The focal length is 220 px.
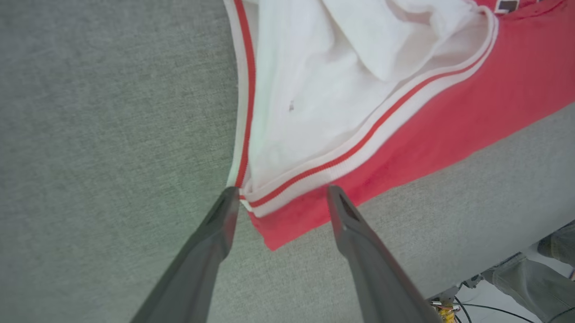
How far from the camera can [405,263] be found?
0.582 feet

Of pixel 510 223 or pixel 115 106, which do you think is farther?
pixel 510 223

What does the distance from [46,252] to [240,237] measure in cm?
11.6

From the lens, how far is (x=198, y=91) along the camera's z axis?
117mm

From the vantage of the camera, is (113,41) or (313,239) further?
(313,239)

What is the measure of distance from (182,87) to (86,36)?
51mm

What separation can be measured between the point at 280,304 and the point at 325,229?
0.237ft

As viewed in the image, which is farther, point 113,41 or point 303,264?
point 303,264

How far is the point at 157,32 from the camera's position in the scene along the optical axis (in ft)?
0.356

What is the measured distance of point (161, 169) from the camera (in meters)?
0.123

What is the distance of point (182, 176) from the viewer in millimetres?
125

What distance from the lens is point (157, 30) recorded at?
108 mm

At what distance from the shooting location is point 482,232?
0.186m

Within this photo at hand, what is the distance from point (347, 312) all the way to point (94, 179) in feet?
0.685

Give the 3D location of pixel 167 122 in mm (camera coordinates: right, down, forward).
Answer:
(-64, -18, 118)

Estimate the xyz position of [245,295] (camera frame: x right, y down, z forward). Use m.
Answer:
(-0.030, 0.102, 0.157)

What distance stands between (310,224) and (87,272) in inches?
5.61

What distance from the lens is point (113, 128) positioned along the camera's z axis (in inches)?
4.51

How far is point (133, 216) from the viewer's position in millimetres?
126

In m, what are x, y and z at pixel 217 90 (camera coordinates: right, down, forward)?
(-0.037, -0.035, 0.118)

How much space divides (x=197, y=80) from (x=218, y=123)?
0.080 ft
